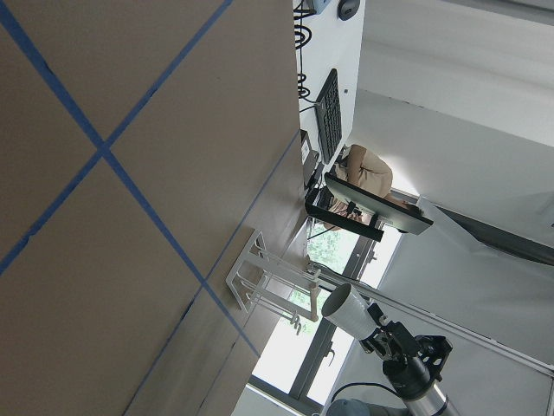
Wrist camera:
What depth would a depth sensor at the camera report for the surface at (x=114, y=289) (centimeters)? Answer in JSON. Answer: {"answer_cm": 49.2}
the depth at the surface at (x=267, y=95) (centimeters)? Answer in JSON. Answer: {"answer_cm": 68.1}
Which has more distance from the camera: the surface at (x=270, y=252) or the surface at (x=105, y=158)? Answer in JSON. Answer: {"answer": "surface at (x=270, y=252)"}
